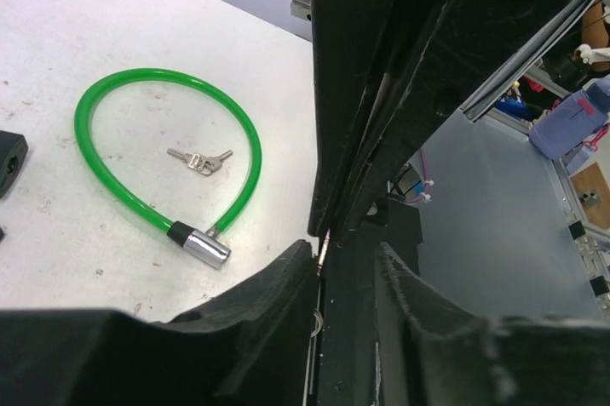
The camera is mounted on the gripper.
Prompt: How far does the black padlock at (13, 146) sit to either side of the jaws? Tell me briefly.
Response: 28.1 centimetres to the left to line up with the black padlock at (13, 146).

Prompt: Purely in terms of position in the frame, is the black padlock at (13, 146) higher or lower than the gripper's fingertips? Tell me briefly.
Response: In the frame, the black padlock at (13, 146) appears higher than the gripper's fingertips.

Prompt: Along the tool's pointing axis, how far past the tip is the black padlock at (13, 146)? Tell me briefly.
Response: Close to 14.5 centimetres.

